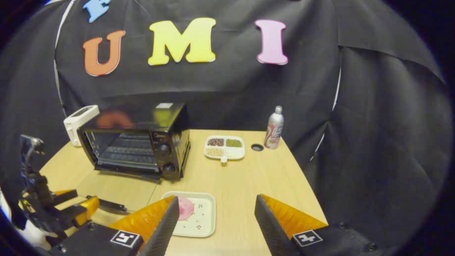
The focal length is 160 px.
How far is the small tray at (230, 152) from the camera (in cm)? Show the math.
Real size ≈ 15.9 cm
Edges: (203, 149), (244, 149)
Size in pixels = 244 - 203 = 41 px
Depth = focal length × real size / size in pixels = 160 × 15.9 / 41 = 62.0 cm
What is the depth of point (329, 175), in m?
0.750
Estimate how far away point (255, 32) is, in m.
0.609
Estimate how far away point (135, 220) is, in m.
0.093
